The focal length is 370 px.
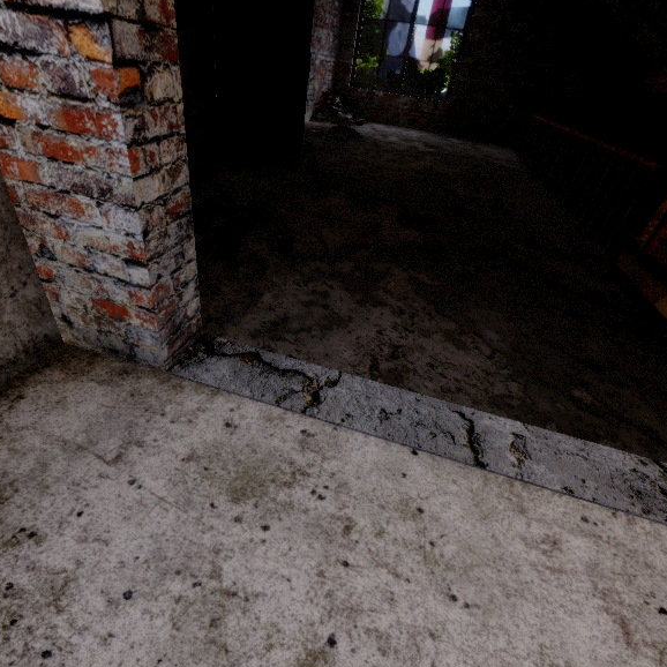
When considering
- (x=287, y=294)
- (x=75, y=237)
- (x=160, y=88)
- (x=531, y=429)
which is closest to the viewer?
(x=160, y=88)

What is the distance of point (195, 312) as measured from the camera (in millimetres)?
1678

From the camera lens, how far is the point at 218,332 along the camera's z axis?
1817 mm

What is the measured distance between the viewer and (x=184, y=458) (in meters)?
1.26

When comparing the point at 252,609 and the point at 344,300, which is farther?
the point at 344,300

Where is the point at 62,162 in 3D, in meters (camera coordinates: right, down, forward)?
(-0.85, -0.53, 1.12)

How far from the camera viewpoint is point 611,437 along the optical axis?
5.31ft

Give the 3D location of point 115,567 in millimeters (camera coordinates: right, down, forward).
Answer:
(-584, 625, 984)

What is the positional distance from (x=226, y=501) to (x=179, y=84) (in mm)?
1358

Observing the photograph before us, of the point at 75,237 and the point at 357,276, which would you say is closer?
the point at 75,237

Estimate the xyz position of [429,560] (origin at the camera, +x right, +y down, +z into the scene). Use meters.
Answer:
(0.29, 0.67, 1.12)

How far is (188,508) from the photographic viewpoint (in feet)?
3.72

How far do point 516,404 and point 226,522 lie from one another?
4.32 ft

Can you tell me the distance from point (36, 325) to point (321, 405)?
121 centimetres

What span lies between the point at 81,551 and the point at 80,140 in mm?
1171

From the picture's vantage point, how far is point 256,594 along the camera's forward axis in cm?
98

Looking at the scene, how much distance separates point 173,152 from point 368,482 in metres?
1.32

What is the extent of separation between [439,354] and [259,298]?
1043 millimetres

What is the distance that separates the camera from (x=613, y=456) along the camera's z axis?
1537 mm

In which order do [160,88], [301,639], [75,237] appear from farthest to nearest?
1. [75,237]
2. [160,88]
3. [301,639]

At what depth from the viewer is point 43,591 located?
0.92 meters

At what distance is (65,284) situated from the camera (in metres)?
1.42

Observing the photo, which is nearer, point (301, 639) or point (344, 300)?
point (301, 639)
